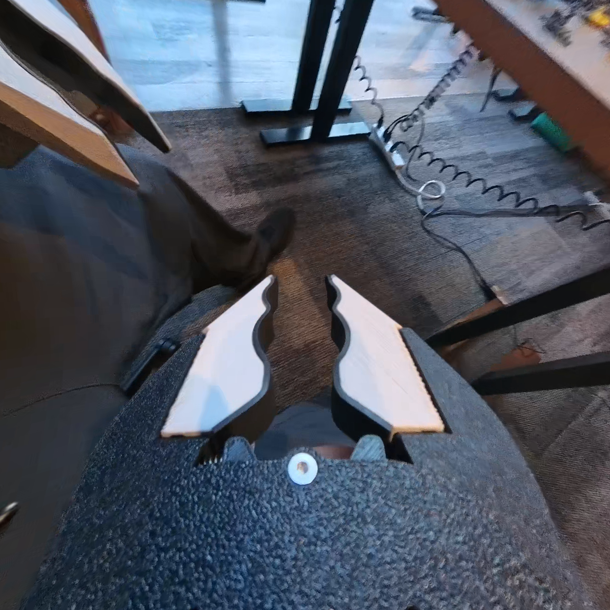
distance camera pixel (40, 452)
Report lengths in inches. roughly 6 inches
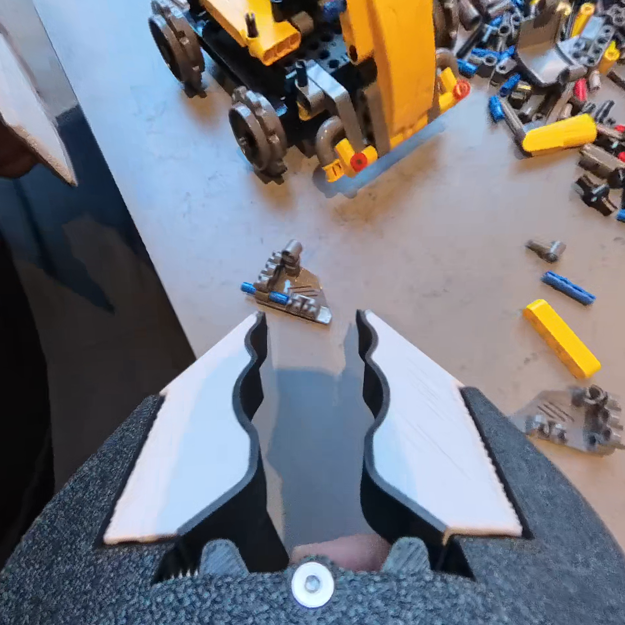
distance camera pixel (171, 219)
Report lengths in inches. roughly 8 inches
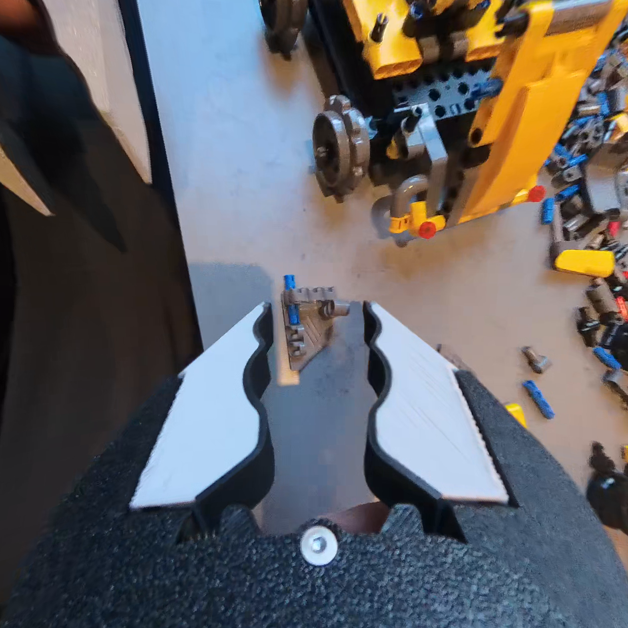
distance camera pixel (205, 192)
Report lengths in inches. roughly 7 inches
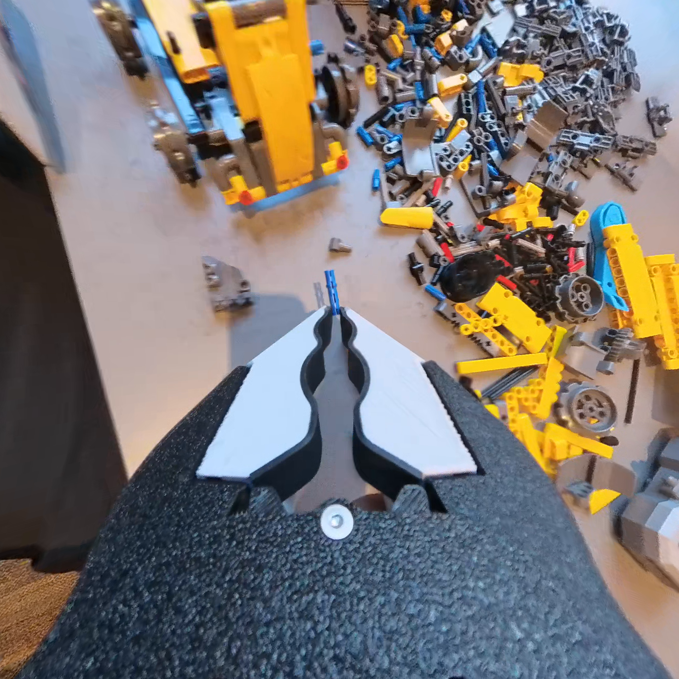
distance camera pixel (405, 170)
Report lengths in inches. roughly 8 inches
